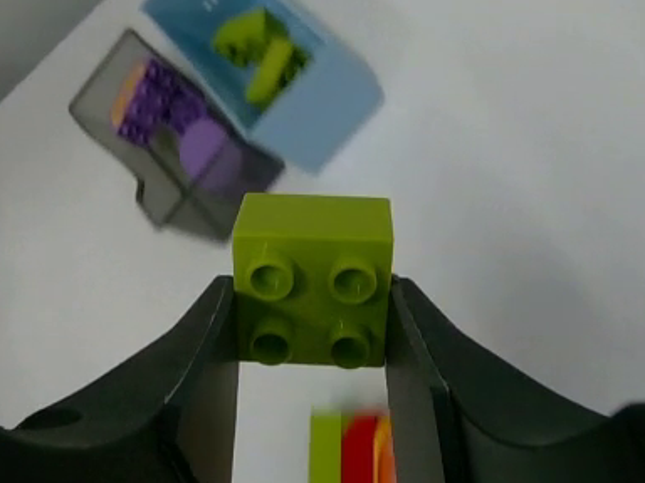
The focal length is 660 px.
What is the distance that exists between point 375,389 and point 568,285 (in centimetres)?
12.1

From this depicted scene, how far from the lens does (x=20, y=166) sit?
622mm

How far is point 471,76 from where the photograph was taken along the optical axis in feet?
1.313

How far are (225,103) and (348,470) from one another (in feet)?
0.746

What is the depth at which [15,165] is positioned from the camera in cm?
62.8

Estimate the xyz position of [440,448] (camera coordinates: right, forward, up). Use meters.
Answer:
(0.014, 0.081, -0.025)

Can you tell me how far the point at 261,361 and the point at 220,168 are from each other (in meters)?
0.292

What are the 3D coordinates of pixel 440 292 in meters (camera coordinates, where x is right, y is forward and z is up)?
(0.067, 0.375, -0.029)

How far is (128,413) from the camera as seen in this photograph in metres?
0.076

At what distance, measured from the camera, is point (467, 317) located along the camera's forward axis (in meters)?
0.364

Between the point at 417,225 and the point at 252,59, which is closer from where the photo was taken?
the point at 417,225

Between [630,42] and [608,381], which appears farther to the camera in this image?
[630,42]

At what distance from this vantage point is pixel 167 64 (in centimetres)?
47.8

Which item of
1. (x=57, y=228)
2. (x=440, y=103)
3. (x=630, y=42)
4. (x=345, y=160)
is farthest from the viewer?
(x=57, y=228)

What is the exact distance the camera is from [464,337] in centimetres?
10.6

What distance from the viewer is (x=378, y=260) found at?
0.131 metres

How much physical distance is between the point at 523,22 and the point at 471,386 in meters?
0.355

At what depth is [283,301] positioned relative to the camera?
0.443ft

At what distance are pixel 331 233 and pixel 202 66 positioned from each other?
360 mm

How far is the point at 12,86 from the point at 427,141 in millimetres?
593

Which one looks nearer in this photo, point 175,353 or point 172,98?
point 175,353

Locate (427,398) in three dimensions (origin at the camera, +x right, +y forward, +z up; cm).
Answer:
(1.4, 9.1, -2.1)

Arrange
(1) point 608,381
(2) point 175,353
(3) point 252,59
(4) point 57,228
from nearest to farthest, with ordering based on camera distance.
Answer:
1. (2) point 175,353
2. (1) point 608,381
3. (3) point 252,59
4. (4) point 57,228
